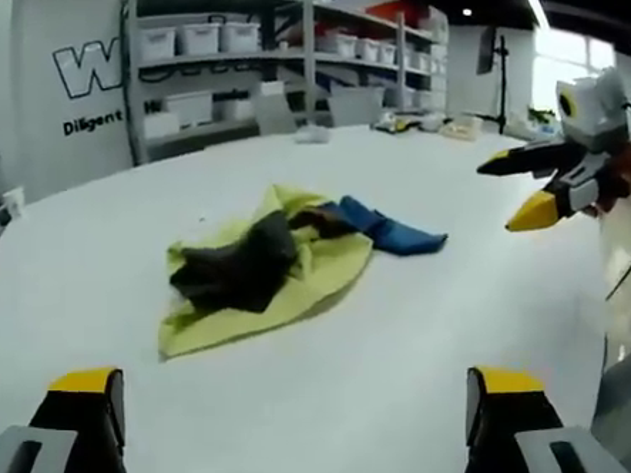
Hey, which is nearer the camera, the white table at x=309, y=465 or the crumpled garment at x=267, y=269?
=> the white table
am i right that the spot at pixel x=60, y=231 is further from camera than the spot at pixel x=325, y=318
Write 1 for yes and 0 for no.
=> 1
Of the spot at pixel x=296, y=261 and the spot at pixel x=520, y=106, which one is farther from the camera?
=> the spot at pixel x=520, y=106
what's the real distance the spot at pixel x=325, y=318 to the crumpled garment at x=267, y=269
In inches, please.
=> 3.3 inches
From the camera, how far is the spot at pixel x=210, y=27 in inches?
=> 67.9 inches
